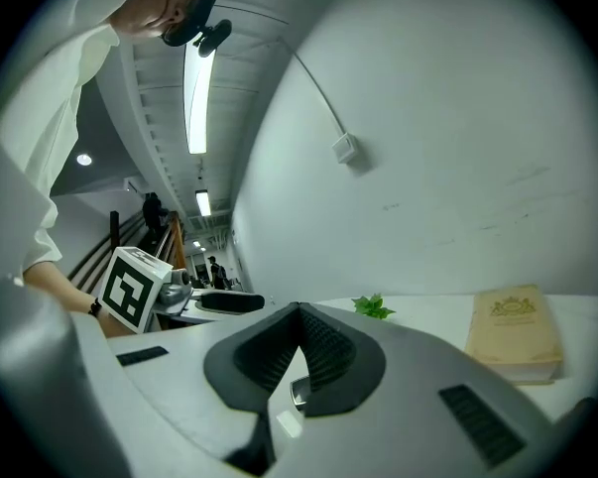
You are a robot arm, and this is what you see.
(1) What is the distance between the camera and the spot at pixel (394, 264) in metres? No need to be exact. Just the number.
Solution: 0.49
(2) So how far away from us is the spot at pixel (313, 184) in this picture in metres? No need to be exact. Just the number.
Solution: 0.77
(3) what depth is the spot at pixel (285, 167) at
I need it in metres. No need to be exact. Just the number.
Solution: 0.98
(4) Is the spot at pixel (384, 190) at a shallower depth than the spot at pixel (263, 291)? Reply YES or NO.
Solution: YES
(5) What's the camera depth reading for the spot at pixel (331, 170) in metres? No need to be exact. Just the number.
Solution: 0.64
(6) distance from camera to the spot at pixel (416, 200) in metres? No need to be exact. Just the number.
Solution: 0.38
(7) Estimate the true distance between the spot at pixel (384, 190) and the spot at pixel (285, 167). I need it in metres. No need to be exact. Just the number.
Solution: 0.73
